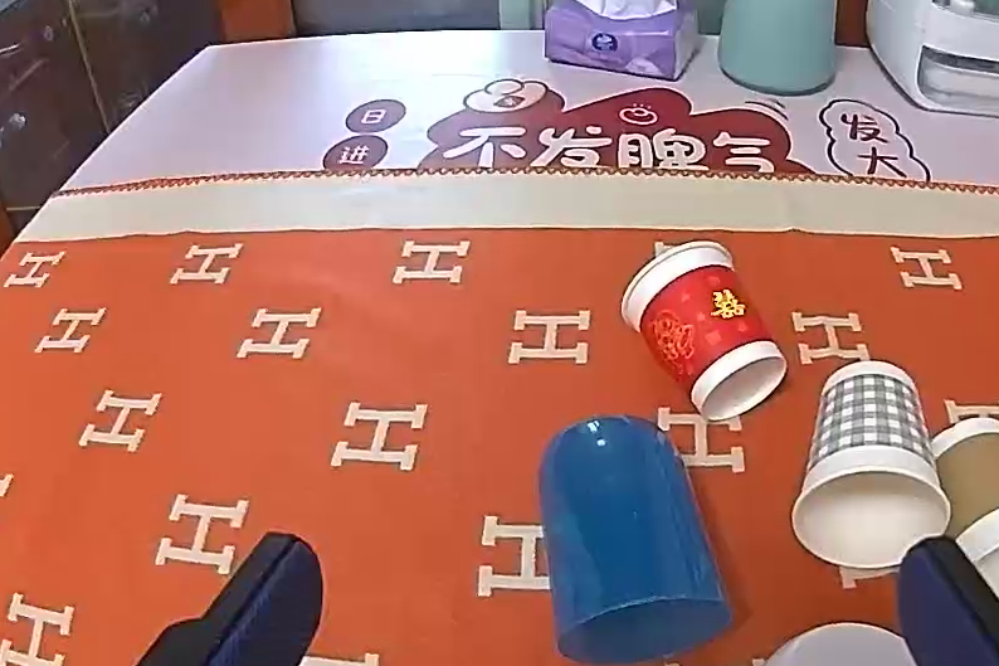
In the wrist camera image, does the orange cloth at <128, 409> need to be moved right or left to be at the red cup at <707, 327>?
right
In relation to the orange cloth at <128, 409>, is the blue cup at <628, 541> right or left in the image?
right
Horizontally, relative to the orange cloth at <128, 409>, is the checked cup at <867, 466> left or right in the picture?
right
